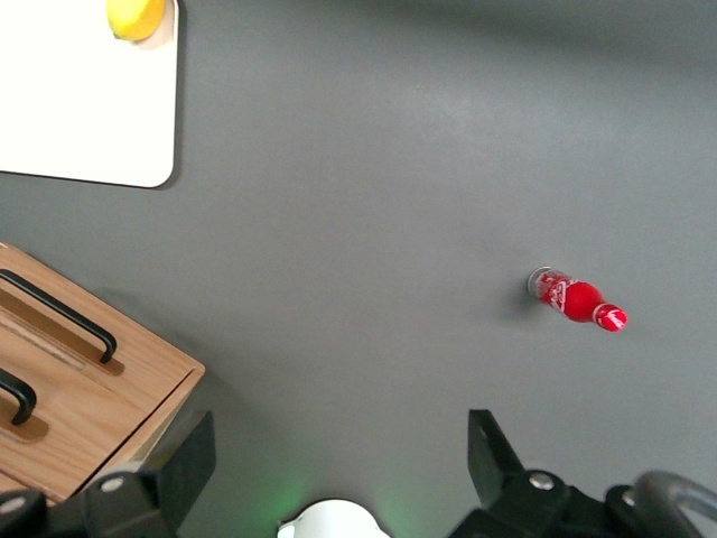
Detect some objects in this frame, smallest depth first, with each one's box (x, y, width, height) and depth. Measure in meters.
1. wooden drawer box: [0, 243, 204, 259], 0.478 m
2. red soda bottle: [528, 267, 99, 65], 0.513 m
3. white tray: [0, 0, 179, 187], 0.576 m

